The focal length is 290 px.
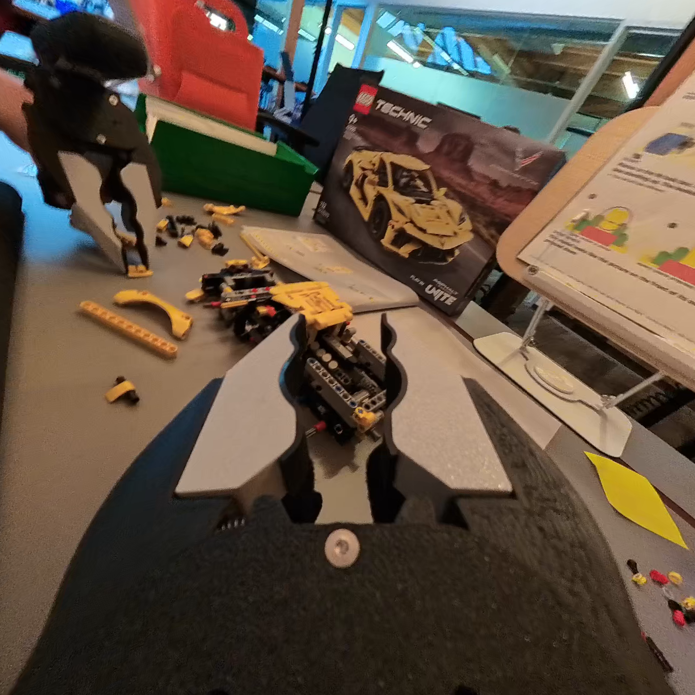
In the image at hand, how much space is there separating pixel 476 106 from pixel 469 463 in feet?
16.628

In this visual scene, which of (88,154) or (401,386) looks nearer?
(401,386)

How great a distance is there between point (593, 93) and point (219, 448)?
15.282 feet

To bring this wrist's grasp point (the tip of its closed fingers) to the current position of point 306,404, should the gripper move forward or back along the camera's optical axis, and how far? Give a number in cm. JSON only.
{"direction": "forward", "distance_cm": 9.5}

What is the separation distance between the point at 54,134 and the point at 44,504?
29.1cm

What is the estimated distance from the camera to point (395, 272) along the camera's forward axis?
56.1cm

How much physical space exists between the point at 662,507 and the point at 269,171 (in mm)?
733

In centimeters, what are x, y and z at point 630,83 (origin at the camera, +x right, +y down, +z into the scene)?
(268.4, -251.2, 277.0)

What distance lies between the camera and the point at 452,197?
469 millimetres

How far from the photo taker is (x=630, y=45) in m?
2.708

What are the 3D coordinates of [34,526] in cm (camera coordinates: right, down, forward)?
(-14.6, 8.4, 13.6)

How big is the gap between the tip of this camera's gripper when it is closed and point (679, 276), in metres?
0.380

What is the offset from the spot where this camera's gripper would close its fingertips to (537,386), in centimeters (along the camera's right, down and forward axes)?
(27.6, 7.2, 27.0)

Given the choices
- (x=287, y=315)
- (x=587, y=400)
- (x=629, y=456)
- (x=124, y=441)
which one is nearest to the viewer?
(x=124, y=441)

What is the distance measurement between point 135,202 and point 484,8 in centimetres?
526.0

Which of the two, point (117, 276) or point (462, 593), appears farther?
point (117, 276)

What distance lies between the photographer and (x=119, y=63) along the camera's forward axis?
21.5 cm

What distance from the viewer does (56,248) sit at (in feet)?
0.943

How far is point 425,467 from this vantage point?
0.218 feet

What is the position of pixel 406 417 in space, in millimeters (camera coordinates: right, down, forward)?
(16, 19, 79)

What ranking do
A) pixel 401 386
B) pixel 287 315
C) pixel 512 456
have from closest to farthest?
pixel 512 456 < pixel 401 386 < pixel 287 315

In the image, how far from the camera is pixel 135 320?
25.3cm

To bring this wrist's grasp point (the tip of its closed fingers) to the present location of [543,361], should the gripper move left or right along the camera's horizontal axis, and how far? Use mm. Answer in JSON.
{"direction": "right", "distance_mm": 331}

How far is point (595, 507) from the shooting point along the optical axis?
27.7cm

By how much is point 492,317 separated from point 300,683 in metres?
0.643

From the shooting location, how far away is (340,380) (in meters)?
0.242

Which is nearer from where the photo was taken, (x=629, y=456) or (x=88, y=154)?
(x=88, y=154)
